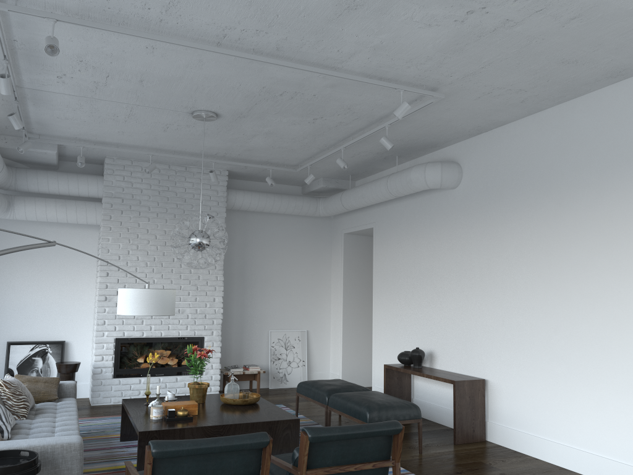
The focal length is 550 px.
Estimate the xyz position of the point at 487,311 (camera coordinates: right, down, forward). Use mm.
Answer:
(1784, 771, 5722)

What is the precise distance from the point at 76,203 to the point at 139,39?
392 cm

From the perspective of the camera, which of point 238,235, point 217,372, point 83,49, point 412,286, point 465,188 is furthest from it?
point 238,235

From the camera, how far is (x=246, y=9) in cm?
346

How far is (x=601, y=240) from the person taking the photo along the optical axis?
454 centimetres

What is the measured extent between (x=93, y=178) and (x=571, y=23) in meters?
5.98

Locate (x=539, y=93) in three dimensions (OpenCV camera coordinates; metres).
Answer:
(1.95, -1.25, 4.78)

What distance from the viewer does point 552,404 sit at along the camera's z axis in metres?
4.89

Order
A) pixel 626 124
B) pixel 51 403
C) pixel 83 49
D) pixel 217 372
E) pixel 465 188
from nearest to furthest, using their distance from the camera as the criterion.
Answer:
pixel 83 49 → pixel 626 124 → pixel 51 403 → pixel 465 188 → pixel 217 372

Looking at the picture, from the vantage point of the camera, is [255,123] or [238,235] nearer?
[255,123]

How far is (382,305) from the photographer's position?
762 cm

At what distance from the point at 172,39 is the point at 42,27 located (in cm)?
89

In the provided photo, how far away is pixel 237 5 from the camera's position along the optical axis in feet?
11.2

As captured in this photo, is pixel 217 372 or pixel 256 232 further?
pixel 256 232

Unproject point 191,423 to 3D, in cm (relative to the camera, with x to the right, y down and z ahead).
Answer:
(-99, 148, 436)

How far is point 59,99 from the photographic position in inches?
203

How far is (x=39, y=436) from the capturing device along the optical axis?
390 centimetres

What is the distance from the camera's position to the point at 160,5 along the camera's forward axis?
3.43 metres

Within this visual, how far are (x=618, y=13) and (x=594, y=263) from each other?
6.71ft

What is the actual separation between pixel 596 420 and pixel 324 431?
2.68m

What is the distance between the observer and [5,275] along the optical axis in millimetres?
7175

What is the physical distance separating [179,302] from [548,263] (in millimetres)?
4740

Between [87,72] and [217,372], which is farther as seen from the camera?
[217,372]
